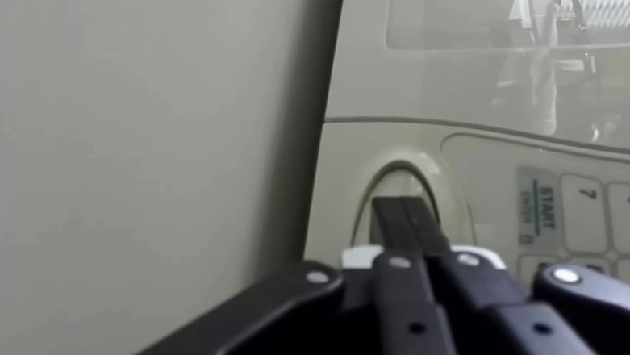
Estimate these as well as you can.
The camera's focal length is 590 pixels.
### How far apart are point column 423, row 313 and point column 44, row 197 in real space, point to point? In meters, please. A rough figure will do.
Roughly 0.07 m

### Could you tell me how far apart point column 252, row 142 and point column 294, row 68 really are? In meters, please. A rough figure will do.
Roughly 0.05 m

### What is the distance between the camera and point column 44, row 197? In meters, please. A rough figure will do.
Roughly 0.10 m

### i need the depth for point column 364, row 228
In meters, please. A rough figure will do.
Roughly 0.18 m

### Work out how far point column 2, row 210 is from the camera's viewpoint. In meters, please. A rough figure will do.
Roughly 0.09 m

